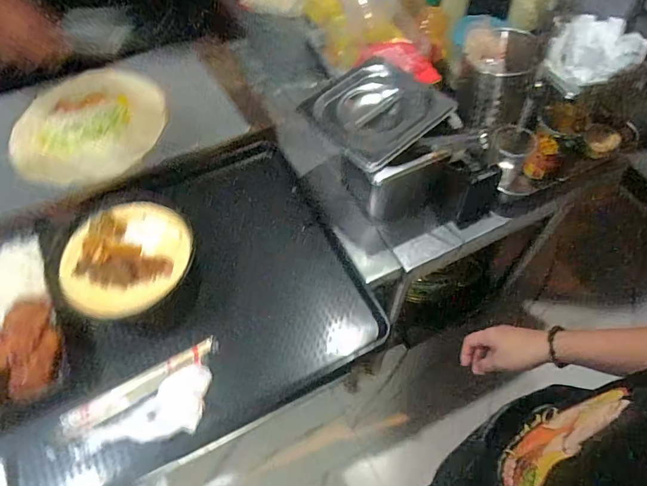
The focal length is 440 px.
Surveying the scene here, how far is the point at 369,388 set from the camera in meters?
1.341

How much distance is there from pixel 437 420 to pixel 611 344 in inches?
36.10

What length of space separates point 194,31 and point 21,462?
773 mm

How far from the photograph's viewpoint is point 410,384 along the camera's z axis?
1341 mm

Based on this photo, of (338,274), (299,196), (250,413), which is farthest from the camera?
(299,196)

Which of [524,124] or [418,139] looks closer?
[418,139]

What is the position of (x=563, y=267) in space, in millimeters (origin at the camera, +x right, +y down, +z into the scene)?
(799, 84, 1453)

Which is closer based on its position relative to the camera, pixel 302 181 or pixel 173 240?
pixel 173 240

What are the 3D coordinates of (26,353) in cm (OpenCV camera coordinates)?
(-39.5, 14.7, 59.7)

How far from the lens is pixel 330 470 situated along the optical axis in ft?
4.223

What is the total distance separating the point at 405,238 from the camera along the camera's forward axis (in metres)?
0.718

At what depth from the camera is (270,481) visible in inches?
49.98

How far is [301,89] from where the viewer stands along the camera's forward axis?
927 millimetres

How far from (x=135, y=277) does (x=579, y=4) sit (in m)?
0.882

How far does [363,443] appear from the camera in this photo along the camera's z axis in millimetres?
1311

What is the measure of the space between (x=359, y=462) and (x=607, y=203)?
1054 mm

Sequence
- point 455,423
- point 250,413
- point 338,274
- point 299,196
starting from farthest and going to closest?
point 455,423
point 299,196
point 338,274
point 250,413

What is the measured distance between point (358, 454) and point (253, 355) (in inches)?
33.87

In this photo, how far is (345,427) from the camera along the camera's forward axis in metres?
1.323

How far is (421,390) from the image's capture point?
1335 millimetres

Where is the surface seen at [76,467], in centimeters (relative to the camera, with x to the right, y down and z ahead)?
(-29.9, 27.2, 53.4)

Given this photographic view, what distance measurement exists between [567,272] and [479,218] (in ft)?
3.090

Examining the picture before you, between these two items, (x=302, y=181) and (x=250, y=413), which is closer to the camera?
(x=250, y=413)
